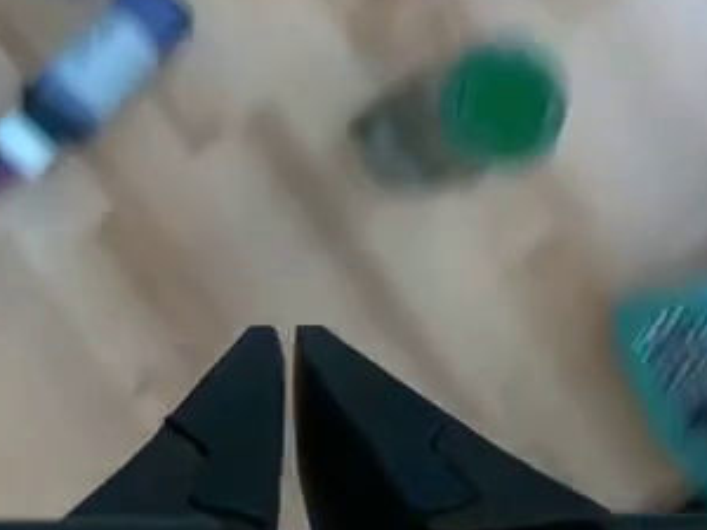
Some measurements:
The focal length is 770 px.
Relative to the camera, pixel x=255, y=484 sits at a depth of 0.064 metres.
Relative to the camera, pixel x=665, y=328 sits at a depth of 0.352 metres.
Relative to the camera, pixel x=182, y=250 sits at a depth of 0.343 metres.
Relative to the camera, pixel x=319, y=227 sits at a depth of 0.358 metres.
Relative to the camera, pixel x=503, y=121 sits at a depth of 0.263 metres.
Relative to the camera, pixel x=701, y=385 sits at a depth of 0.357 metres.
